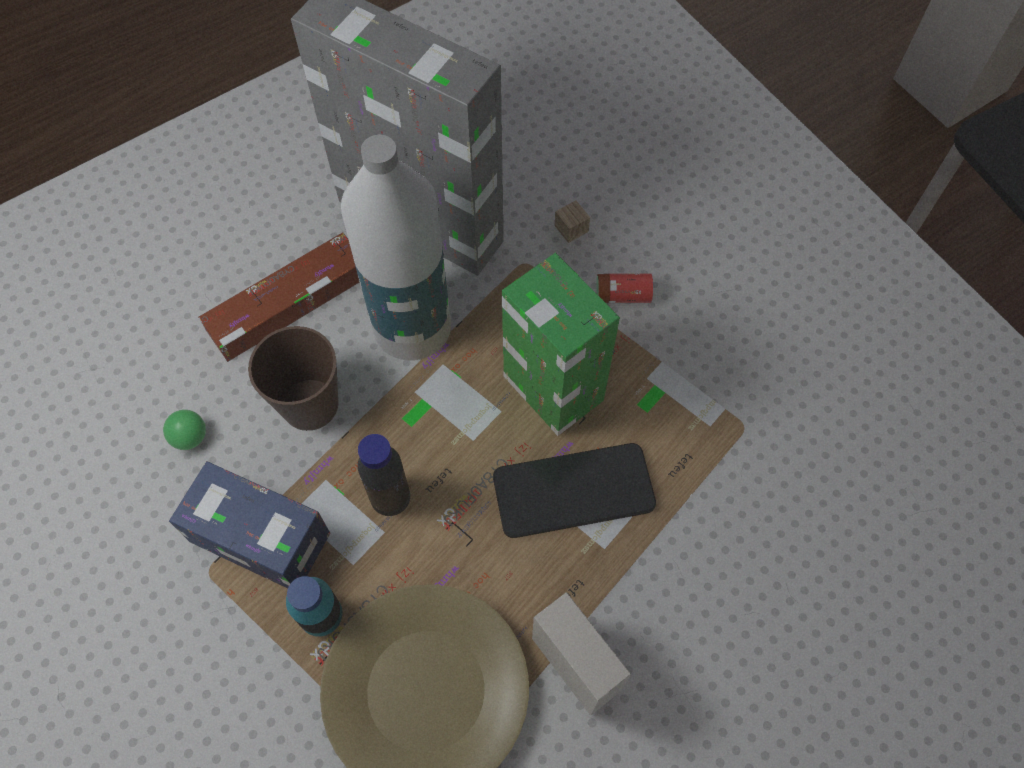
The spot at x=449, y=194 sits 104 centimeters from the camera.
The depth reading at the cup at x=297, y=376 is 109 centimeters.
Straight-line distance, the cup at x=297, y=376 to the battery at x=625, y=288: 37 centimeters.
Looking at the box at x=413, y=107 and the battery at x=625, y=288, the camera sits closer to the box.
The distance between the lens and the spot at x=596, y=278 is 116 centimeters.
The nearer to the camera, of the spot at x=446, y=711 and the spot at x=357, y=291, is the spot at x=446, y=711.
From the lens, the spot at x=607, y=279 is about 112 centimeters away.
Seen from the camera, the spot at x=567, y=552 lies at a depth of 102 centimeters.
